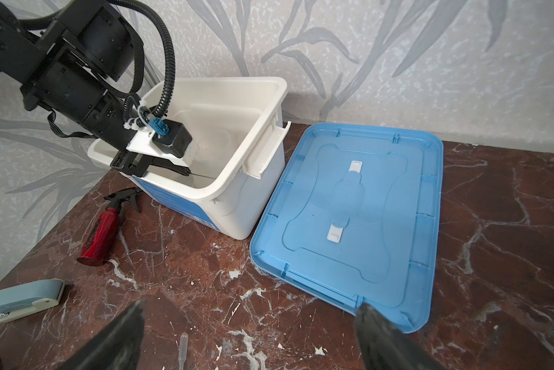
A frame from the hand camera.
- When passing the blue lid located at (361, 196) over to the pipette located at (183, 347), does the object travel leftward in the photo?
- Yes
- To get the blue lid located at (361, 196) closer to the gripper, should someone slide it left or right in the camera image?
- Left
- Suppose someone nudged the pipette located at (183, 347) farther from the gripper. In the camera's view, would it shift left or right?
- Left
